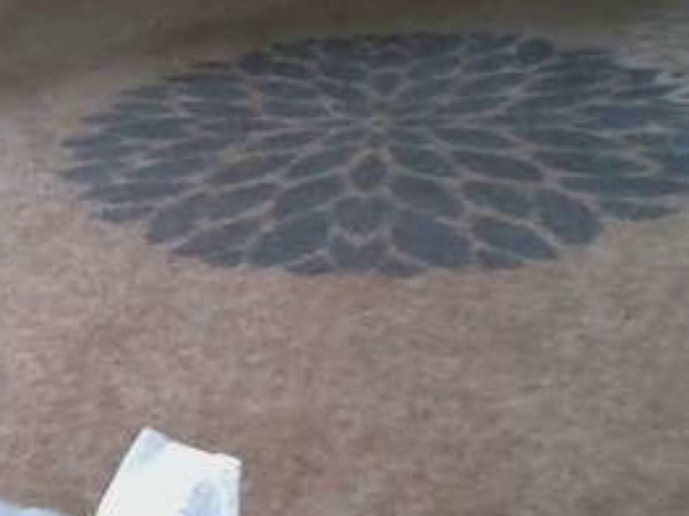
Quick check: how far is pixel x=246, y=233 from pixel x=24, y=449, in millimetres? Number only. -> 184
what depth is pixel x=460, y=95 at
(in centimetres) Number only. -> 66.2
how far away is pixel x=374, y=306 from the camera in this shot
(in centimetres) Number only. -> 44.0
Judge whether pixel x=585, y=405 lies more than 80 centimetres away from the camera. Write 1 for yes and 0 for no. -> 0
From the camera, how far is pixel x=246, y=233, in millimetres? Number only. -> 507
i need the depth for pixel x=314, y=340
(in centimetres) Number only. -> 41.8
